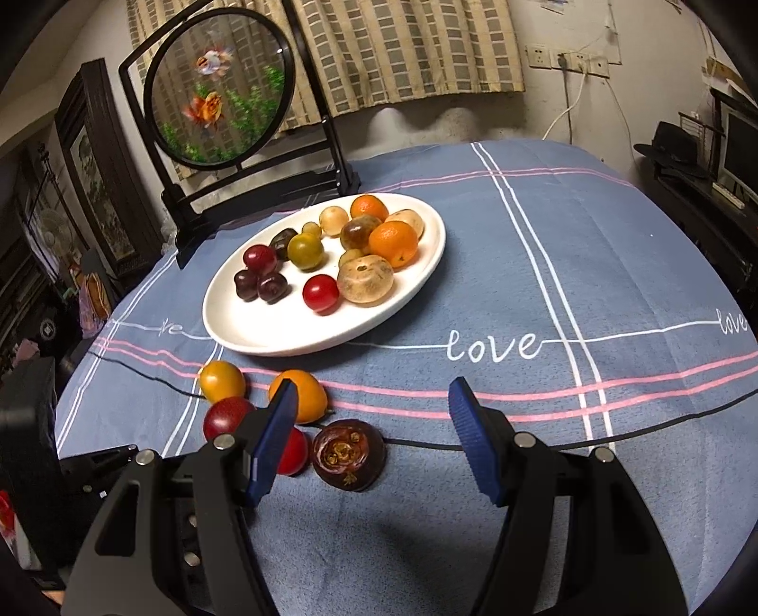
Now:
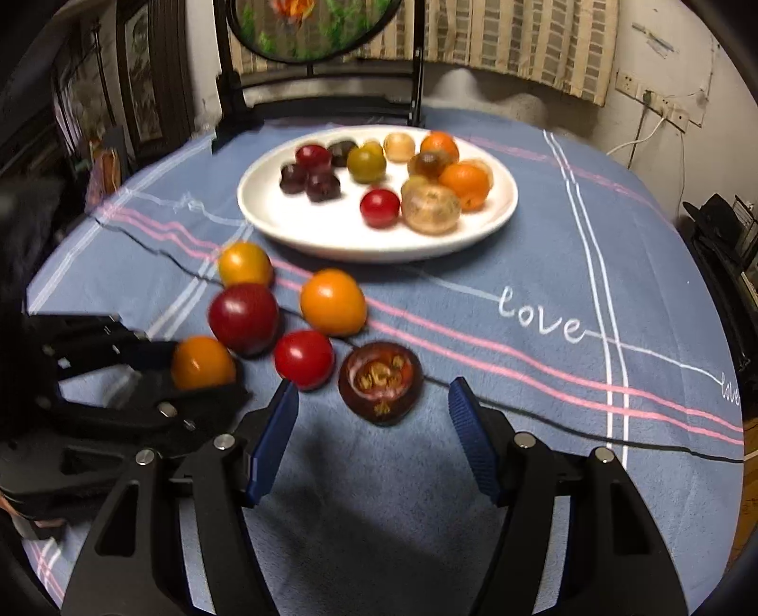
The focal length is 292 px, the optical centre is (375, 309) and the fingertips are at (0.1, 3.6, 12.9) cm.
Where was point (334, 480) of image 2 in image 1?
[330, 543]
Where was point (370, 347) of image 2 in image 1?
[329, 429]
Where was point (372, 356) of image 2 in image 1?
[332, 436]
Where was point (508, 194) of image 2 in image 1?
[436, 234]
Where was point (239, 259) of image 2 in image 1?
[213, 378]
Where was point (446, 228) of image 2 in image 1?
[383, 293]
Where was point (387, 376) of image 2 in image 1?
[348, 450]
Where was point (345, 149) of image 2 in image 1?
[286, 240]
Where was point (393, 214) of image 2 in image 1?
[334, 296]
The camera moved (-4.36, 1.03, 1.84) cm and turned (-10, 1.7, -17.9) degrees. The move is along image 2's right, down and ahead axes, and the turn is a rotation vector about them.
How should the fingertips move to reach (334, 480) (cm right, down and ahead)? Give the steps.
In image 1: (330, 543)
Lens distortion: too large to triangulate
Depth ≈ 12.0 cm
Right of the camera ≈ -1.9 cm
Down from the camera ≈ 8.1 cm
From the fingertips = (right, down, depth) - fingertips = (-1.9, 8.1, 12.0) - (0.1, 3.6, 12.9) = (-2.0, 4.5, -0.9) cm
Between the fingers? no
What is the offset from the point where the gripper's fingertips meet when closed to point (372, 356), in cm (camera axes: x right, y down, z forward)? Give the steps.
In image 1: (332, 436)
Lens distortion: too large to triangulate
Depth ≈ 14.0 cm
Right of the camera = (x - centre x) × depth / focal length = (372 - 375) × 14.0 / 292 = -0.1 cm
Down from the camera = (y - centre y) × depth / focal length = (356 - 309) × 14.0 / 292 = 2.3 cm
From the fingertips = (right, down, depth) - fingertips = (-0.1, 2.3, 14.0) - (0.1, 3.6, 12.9) = (-0.2, -1.3, 1.1) cm
Between the fingers? maybe
